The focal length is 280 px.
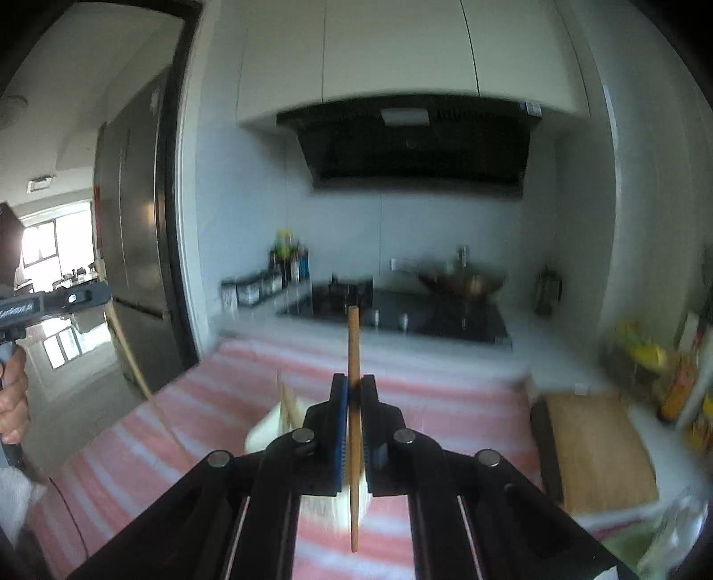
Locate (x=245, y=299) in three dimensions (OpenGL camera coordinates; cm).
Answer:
(-40.0, 3.2, -97.6)

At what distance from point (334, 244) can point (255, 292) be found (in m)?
0.467

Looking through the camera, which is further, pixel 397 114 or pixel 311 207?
pixel 311 207

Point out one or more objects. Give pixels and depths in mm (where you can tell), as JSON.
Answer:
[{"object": "wooden cutting board", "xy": [593, 451]}, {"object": "steel fridge", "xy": [134, 246], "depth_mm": 906}, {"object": "wok", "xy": [459, 281], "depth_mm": 753}, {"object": "cream holder", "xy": [268, 433]}, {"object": "darker wooden chopstick", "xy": [353, 339]}]

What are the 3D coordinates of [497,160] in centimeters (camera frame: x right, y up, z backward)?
(52.5, 53.2, -78.1)

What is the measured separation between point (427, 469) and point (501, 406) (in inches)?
23.15

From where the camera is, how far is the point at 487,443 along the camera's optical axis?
1.422ft

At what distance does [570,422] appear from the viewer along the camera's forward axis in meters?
0.354

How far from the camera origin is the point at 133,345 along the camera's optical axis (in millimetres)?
1202

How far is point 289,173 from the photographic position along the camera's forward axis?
4.039ft

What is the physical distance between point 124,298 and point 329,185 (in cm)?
122.1

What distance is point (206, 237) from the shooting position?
33.27 inches

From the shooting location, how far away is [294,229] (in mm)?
1318

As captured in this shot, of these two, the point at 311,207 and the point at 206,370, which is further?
the point at 311,207

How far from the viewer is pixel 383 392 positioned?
0.602 meters

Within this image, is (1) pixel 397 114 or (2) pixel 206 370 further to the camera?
(1) pixel 397 114

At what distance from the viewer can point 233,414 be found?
52.1 cm

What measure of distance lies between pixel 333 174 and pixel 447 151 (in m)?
0.476
